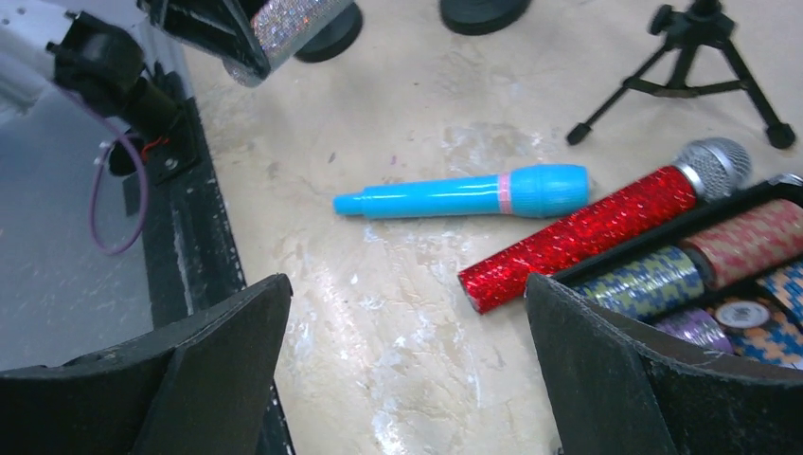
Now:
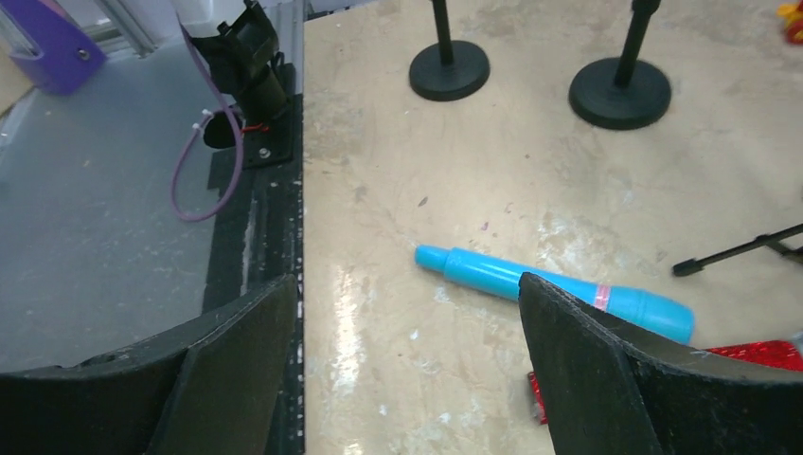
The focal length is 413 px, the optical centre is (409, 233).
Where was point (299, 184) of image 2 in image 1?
[214, 181]
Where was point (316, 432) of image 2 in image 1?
[290, 396]
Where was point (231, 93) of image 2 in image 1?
[115, 115]
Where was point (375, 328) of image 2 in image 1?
[318, 286]
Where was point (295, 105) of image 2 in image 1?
[189, 109]
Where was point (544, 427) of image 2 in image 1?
[485, 317]
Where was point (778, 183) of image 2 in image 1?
[641, 32]
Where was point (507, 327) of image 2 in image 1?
[435, 242]
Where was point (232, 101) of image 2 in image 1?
[125, 126]
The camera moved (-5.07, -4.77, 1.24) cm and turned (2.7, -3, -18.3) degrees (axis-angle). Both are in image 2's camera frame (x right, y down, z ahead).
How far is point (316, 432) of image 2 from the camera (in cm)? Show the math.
Same point in image 1: (290, 396)
Lens distortion: small
Without the rotation = (290, 396) rotated by (-2.7, 3, 18.3) degrees = (263, 373)
Disparity in y = 373 − 432 = -59 px
Pixels from centre = 373 − 233 = 140 px
Depth = (focal length × move down − pixels from centre × move ahead) / disparity = (413 × (-4.77) − 140 × 1.24) / (-59) = (-1970.01 − 173.6) / (-59) = -2143.61 / (-59) = 36.3 cm
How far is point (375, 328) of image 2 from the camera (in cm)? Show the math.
Same point in image 1: (318, 286)
Lens distortion: small
Without the rotation = (318, 286) rotated by (-2.7, 3, 18.3) degrees = (325, 277)
Disparity in y = 277 − 328 = -51 px
Pixels from centre = 277 − 233 = 44 px
Depth = (focal length × move down − pixels from centre × move ahead) / disparity = (413 × (-4.77) − 44 × 1.24) / (-51) = (-1970.01 − 54.56) / (-51) = -2024.57 / (-51) = 39.7 cm
